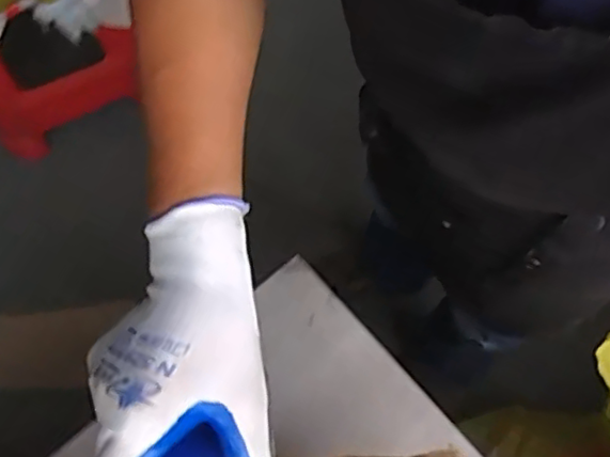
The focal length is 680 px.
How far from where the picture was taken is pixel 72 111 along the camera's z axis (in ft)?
4.763

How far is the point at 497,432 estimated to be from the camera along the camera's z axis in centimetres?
113.9

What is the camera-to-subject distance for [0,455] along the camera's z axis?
1.397 m

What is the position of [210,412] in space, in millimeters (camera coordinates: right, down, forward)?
(-48, 93, 345)

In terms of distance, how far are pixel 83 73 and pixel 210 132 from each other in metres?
1.134

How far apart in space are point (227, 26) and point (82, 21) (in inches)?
38.49

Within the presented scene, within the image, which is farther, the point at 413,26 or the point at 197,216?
the point at 197,216

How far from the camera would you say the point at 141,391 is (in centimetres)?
33.6

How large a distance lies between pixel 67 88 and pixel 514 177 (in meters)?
1.222

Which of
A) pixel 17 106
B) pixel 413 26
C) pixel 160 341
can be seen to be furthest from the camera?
pixel 17 106

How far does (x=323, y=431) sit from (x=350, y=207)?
61.8 centimetres

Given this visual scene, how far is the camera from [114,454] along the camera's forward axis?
1.122ft

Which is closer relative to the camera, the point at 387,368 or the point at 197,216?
the point at 197,216

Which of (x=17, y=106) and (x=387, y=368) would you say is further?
(x=17, y=106)

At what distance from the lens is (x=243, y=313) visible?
0.372 metres

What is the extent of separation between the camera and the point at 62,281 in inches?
55.10

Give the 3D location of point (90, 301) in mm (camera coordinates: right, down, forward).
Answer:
(-450, 151, 1410)

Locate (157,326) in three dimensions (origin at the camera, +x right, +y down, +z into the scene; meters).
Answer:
(-0.079, 0.051, 0.359)

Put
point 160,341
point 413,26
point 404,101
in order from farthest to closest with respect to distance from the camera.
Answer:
point 404,101, point 160,341, point 413,26

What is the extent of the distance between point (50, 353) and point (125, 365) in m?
1.135

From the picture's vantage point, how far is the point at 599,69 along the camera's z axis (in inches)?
9.73

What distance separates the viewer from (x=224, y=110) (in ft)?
1.309

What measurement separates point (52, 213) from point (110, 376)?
121.8 cm
